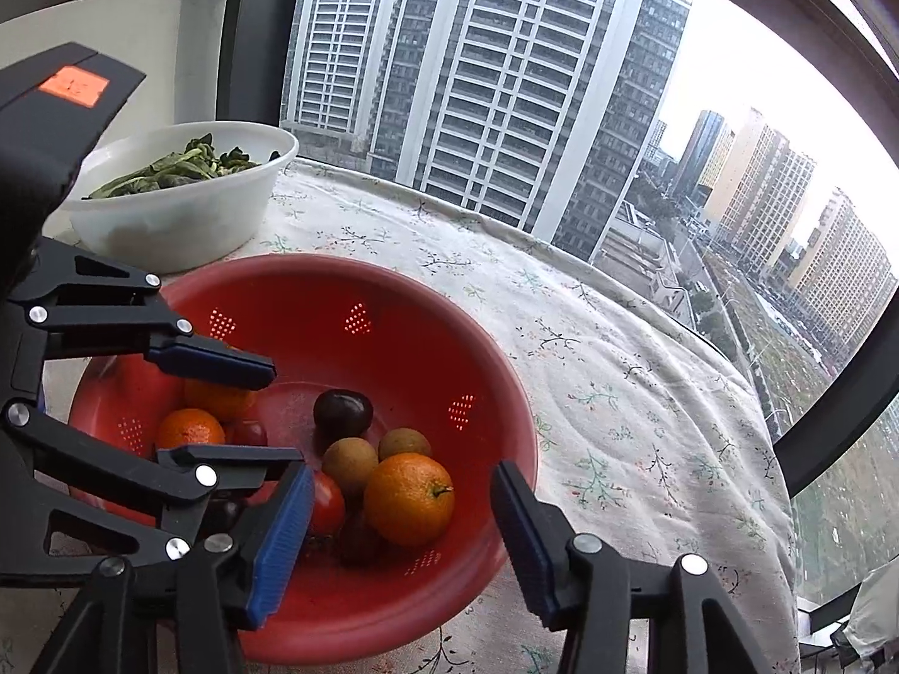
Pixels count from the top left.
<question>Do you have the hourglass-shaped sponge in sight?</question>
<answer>No</answer>
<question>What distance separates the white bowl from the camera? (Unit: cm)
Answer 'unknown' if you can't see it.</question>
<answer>Around 23.0 cm</answer>
